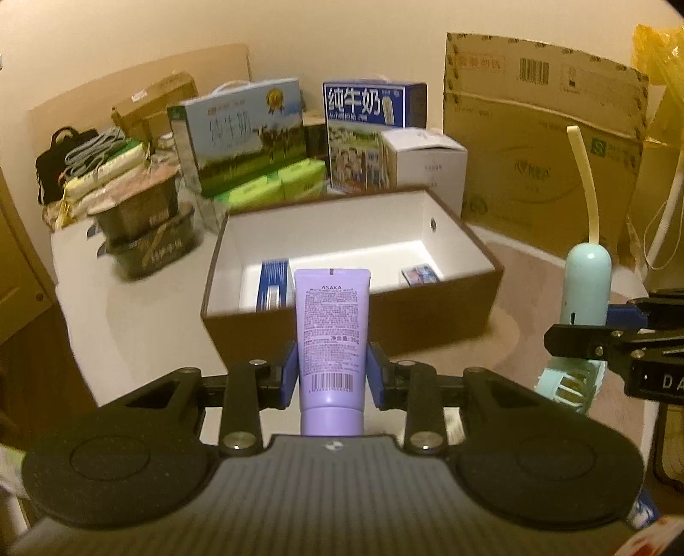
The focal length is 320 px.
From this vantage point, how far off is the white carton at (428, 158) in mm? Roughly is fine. 494 mm.
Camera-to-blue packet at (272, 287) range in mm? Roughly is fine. 415 mm.
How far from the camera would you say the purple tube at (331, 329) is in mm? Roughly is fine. 152 mm.
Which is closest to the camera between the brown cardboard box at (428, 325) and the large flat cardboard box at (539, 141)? The brown cardboard box.
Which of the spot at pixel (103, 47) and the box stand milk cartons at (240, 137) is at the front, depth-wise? The box stand milk cartons at (240, 137).
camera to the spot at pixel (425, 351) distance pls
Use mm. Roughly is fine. 394 mm.
